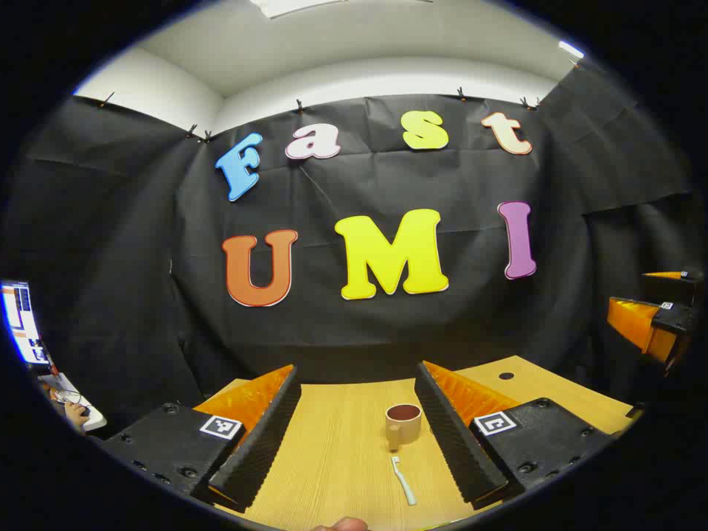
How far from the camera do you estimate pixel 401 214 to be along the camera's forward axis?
82.6cm

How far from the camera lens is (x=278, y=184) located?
859mm

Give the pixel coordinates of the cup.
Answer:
(402, 423)

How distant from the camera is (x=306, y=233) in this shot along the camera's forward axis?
0.839 m

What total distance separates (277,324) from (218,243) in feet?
1.463

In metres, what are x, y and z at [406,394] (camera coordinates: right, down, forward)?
(0.175, 0.495, 0.671)

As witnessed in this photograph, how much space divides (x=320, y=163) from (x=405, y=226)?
44.2cm

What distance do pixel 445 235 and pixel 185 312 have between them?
110.4 centimetres

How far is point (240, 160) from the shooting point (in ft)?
2.866

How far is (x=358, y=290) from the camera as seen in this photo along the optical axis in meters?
0.812

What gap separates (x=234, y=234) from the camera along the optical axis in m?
0.853

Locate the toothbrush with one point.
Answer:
(408,495)

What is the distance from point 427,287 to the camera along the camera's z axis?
31.28 inches

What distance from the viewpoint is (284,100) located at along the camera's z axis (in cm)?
98.7

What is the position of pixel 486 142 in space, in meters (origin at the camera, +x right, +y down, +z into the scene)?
(0.583, -0.629, 0.797)

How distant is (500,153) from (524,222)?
0.369 metres

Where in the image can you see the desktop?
(332,456)
